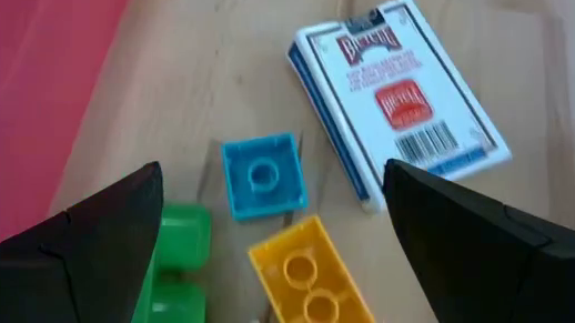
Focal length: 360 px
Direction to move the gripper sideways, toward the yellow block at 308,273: right.
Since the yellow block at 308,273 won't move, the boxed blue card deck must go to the left in the image to meet it.
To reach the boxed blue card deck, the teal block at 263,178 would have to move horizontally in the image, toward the right.
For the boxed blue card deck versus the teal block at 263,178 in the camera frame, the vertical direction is up.
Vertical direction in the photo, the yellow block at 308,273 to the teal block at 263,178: up.
